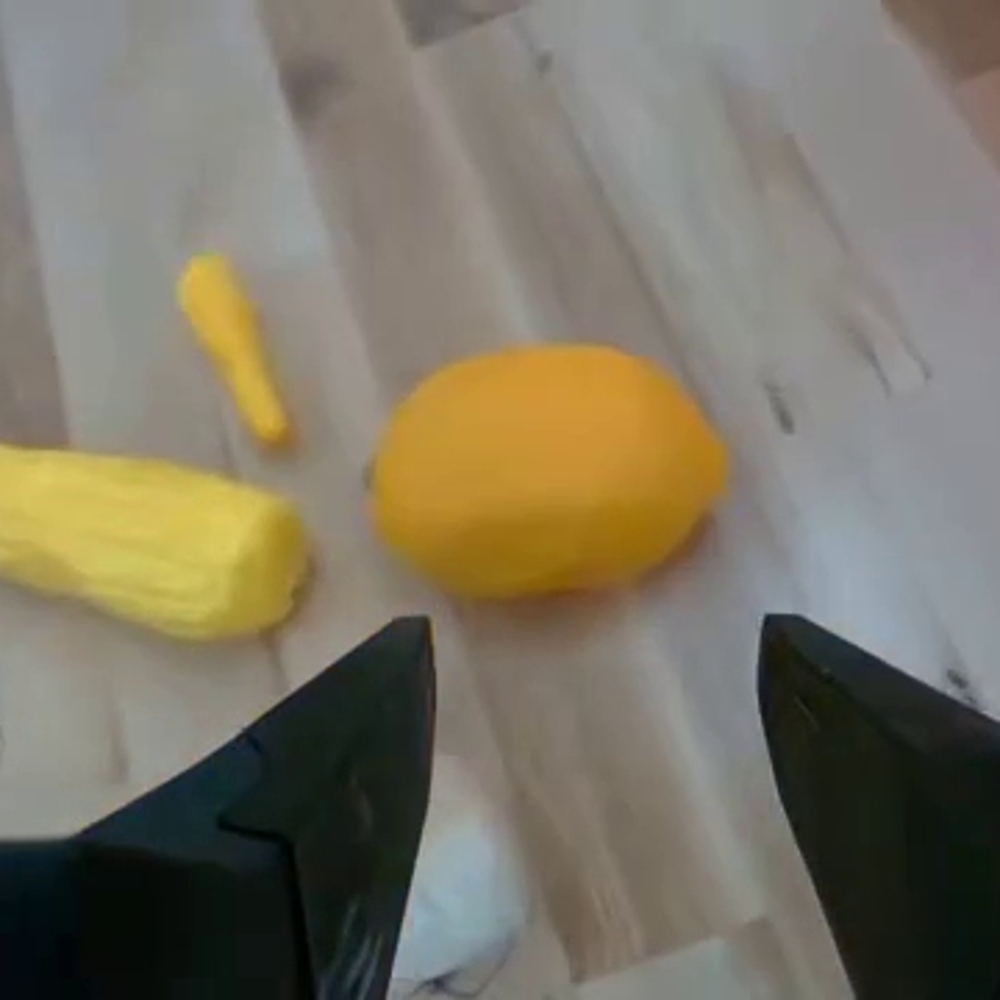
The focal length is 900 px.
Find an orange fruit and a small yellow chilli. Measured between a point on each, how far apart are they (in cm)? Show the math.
Orange fruit: at (545, 465), depth ≈ 17.6 cm
Small yellow chilli: at (231, 351), depth ≈ 23.9 cm
Offset in the image plane ≈ 8.8 cm
Depth offset = 23.9 - 17.6 = 6.3 cm
Distance = sqrt(offset in the image plane^2 + depth offset^2) = sqrt(8.8^2 + 6.3^2) = 10.8 cm
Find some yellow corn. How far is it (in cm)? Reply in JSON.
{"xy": [90, 537], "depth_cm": 20.1}
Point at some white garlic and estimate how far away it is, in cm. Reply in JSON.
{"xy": [459, 895], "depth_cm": 16.5}
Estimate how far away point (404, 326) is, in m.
0.248
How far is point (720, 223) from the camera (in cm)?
24.4
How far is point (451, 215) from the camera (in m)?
0.258
